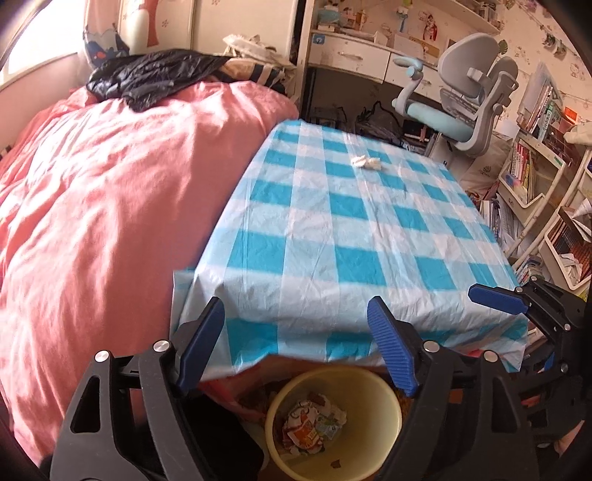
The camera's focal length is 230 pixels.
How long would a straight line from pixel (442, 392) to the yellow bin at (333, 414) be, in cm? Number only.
54.3
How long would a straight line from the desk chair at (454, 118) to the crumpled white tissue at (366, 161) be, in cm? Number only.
58.5
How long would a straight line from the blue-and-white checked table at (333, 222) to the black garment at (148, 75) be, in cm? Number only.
81.0
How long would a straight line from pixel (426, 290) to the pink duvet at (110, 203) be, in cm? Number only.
37.3
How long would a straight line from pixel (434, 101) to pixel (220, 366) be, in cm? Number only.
149.1
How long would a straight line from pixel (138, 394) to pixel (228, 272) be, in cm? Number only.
15.5
